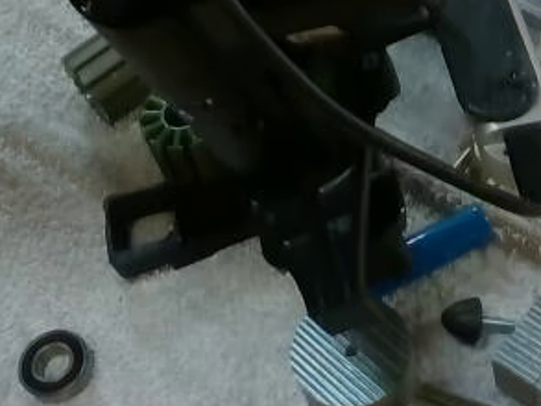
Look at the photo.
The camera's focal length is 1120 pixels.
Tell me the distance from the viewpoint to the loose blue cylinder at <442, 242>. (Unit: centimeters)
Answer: About 47.7 centimeters.
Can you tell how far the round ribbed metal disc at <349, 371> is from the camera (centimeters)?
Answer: Looks like 43.9 centimeters.
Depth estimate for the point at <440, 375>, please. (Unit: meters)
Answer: 0.461 meters or so.
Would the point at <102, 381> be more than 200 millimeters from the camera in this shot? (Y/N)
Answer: Y
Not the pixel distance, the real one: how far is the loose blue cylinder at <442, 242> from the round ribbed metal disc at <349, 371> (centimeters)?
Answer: That's roughly 7.5 centimeters.
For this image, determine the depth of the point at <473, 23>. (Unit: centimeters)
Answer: 36.9 centimeters, roughly.
